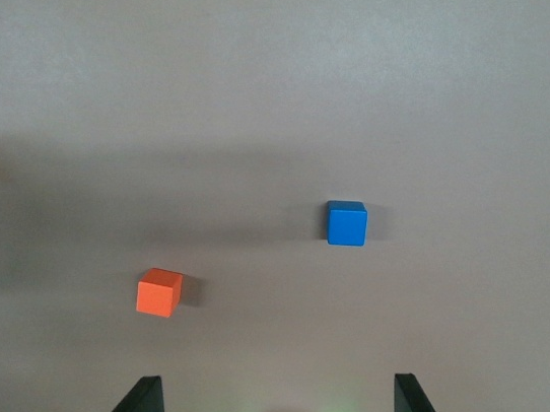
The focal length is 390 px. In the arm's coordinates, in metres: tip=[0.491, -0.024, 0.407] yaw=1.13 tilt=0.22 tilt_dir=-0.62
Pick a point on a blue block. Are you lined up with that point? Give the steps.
Blue block: at (346, 215)
Going straight down, the gripper lands at: (305, 184)
Error right in the picture ≈ 0.054 m
Error up in the picture ≈ -0.033 m
Picture right, in the arm's axes = (cos(yaw), sin(yaw)) = (cos(1.13), sin(1.13)) = (0.427, 0.904)
Picture up, in the arm's axes = (-sin(yaw), cos(yaw)) = (-0.904, 0.427)
Move = error right · picture right + error up · picture up = 0.054 · (0.427, 0.904) + (-0.033) · (-0.904, 0.427) = (0.053, 0.035) m
Goal = tip + move = (0.491, -0.024) + (0.053, 0.035) = (0.544, 0.011) m
Distance to move = √(0.053² + 0.035²) = 0.064 m
Lined up (within 0.02 m)? 0.064 ≥ 0.02, so no
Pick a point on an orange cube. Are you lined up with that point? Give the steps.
Orange cube: at (158, 287)
Going straight down, the gripper lands at: (305, 184)
Error right in the picture ≈ -0.208 m
Error up in the picture ≈ -0.137 m
Picture right, in the arm's axes = (cos(yaw), sin(yaw)) = (cos(1.13), sin(1.13)) = (0.427, 0.904)
Picture up, in the arm's axes = (-sin(yaw), cos(yaw)) = (-0.904, 0.427)
Move = error right · picture right + error up · picture up = -0.208 · (0.427, 0.904) + (-0.137) · (-0.904, 0.427) = (0.035, -0.247) m
Goal = tip + move = (0.491, -0.024) + (0.035, -0.247) = (0.526, -0.271) m
Distance to move = √(0.035² + (-0.247)²) = 0.249 m
Lined up (within 0.02 m)? 0.249 ≥ 0.02, so no
